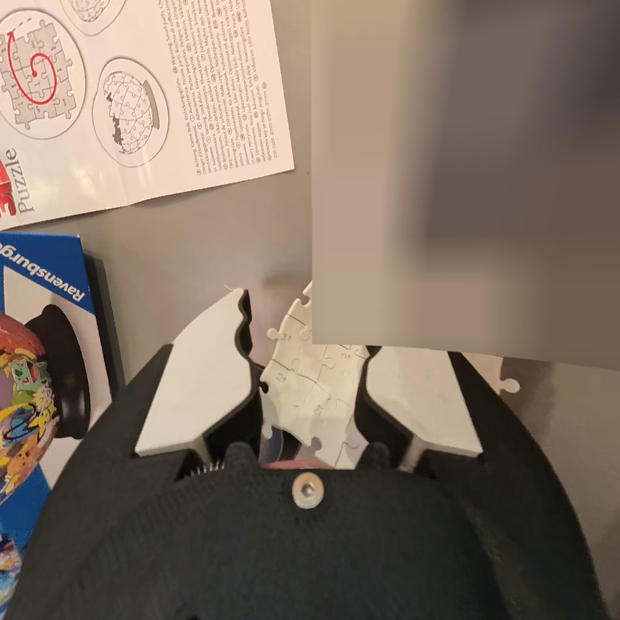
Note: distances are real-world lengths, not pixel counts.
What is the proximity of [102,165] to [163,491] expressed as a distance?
18.4cm

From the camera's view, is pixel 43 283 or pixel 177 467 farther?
pixel 43 283

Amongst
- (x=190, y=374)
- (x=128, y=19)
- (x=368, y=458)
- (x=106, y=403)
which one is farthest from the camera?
(x=106, y=403)

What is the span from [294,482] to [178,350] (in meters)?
0.058

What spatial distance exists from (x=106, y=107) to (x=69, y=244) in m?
0.080

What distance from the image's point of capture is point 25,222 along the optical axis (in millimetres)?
168

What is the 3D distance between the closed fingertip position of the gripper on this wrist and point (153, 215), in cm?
10.6

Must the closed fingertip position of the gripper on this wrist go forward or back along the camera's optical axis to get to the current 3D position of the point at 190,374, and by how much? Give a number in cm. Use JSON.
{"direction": "back", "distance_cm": 6.5}

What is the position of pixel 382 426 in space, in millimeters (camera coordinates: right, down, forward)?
(19, 30, 67)

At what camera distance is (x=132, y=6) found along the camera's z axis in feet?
0.434

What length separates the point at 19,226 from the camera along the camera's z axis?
0.563ft

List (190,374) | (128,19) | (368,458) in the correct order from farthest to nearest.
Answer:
(128,19) → (190,374) → (368,458)

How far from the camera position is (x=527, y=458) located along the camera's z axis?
0.189 ft

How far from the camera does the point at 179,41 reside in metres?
0.133

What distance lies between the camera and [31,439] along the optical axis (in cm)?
13.9

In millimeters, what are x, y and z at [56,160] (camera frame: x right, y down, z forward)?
(-153, -90, 157)

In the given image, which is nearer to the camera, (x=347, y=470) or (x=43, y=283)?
(x=347, y=470)

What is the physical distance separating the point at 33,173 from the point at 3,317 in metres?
0.097

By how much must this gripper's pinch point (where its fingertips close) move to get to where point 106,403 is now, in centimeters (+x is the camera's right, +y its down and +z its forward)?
(-13.3, 7.1, 2.7)

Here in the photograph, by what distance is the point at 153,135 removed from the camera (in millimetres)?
145

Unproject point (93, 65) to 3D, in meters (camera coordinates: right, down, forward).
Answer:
(-0.118, -0.134, 0.142)

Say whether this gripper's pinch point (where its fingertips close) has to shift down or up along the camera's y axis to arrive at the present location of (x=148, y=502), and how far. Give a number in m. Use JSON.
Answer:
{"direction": "down", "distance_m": 0.045}

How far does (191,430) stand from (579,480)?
0.214 metres

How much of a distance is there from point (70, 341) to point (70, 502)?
13.8 centimetres

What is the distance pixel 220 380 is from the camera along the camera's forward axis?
76mm

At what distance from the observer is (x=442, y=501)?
0.047 m

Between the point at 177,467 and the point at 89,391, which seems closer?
the point at 177,467
